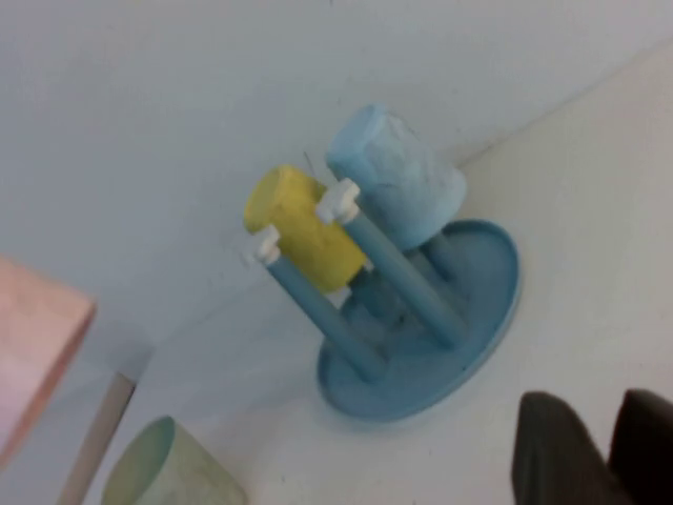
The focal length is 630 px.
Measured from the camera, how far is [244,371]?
1.689ft

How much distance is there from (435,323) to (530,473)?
277 mm

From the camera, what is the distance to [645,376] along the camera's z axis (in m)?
0.305

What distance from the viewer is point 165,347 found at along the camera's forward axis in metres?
0.632

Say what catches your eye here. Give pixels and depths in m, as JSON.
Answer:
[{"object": "stand", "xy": [478, 317], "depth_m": 0.393}]

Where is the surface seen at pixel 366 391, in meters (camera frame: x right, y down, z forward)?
(0.025, 0.085, 0.407)

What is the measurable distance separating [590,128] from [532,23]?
90mm

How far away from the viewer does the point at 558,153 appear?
45.6 cm

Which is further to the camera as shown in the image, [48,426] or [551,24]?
[48,426]

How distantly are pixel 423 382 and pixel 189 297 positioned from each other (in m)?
0.366

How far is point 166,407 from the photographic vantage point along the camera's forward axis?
1.819 ft

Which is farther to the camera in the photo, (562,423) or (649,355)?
(649,355)

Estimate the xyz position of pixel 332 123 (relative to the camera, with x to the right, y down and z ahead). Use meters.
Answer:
(0.005, -0.115, 0.533)

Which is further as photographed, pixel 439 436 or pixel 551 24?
pixel 551 24

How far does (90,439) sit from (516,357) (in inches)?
16.85

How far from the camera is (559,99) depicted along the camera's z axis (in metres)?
0.498

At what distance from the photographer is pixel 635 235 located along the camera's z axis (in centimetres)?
36.3

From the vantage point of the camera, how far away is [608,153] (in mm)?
423
